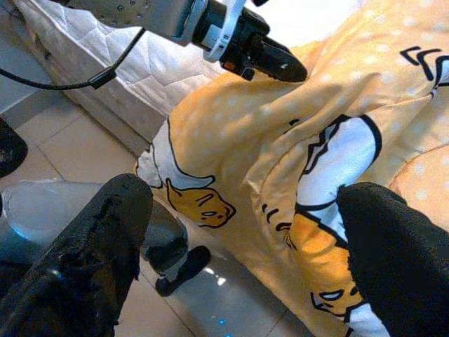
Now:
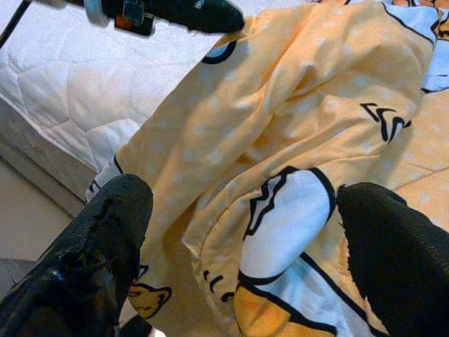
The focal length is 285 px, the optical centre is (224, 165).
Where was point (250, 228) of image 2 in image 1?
[307, 169]
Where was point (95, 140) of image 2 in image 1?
[172, 93]
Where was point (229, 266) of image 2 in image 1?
[284, 201]
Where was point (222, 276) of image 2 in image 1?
[277, 210]
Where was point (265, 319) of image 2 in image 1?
[316, 240]
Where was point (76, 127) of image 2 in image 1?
[156, 82]
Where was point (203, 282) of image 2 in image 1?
[260, 214]
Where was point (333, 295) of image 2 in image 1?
hidden
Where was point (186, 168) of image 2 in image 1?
[253, 117]
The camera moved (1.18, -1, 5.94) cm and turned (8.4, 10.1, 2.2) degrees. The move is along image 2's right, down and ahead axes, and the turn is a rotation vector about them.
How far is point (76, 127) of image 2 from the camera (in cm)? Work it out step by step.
Same point in image 1: (156, 82)
Lens distortion: small
Without the rotation = (156, 82) rotated by (-8.4, -10.1, -2.2) degrees = (101, 126)
Disparity in x = 101 - 76 = 25 px
Pixels from centre = 101 - 224 = -123 px
Depth = (focal length * move right - pixels from centre * move ahead) / disparity = (285 * 1.18 - (-123) * 5.94) / 25 = (336.3 - (-730.62)) / 25 = 1066.92 / 25 = 42.7 cm
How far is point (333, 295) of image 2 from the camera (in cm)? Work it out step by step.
Same point in image 1: hidden, so can't triangulate
Depth: about 23.9 cm
